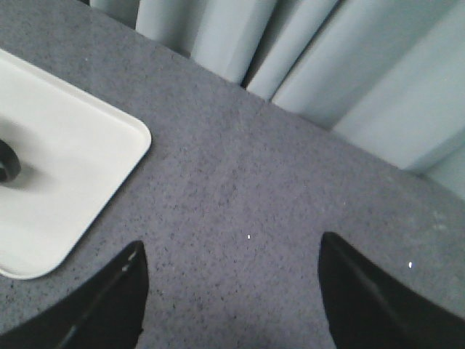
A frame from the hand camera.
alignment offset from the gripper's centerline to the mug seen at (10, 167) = Left: 8 in, down: 2 in
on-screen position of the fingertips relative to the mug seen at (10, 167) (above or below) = Below
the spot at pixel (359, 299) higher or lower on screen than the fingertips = Lower
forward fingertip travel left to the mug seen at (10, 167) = 8 in
